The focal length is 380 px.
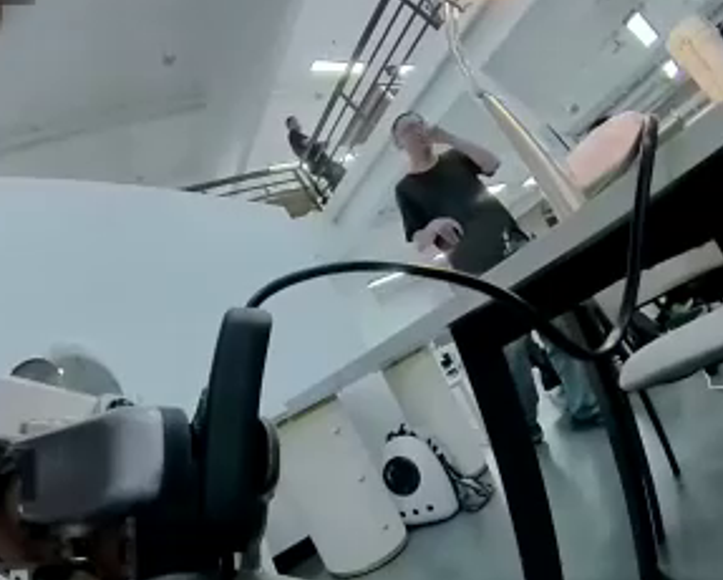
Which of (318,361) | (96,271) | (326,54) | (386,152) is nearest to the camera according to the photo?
(96,271)

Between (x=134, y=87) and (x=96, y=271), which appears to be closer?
(x=96, y=271)

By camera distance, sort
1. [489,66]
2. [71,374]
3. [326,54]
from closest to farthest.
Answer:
[71,374] → [489,66] → [326,54]

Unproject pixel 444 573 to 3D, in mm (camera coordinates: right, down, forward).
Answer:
(353, 948, 1139)

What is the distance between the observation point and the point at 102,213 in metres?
2.028

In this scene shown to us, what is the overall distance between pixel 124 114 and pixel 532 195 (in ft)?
23.959

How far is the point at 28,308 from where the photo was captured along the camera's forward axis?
1.513 m

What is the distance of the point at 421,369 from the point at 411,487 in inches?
23.44

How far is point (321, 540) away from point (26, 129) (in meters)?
6.344

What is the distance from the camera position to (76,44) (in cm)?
382.8

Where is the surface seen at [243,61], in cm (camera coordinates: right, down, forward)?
(-148.3, -336.7, 520.1)

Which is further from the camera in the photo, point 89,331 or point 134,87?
point 134,87

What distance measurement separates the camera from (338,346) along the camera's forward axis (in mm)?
2481

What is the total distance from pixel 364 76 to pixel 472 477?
4208 millimetres

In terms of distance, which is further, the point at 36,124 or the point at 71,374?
the point at 36,124

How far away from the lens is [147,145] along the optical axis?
5.872 m

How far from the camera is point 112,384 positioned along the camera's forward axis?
1.575 meters

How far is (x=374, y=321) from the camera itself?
6643mm

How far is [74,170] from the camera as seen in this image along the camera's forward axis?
5.190 metres

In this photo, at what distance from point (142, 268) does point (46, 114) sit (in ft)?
14.881

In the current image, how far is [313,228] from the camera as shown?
5.119 meters

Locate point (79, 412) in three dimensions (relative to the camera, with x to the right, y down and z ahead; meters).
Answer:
(-0.143, 0.058, 0.153)

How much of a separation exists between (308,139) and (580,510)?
499.7cm
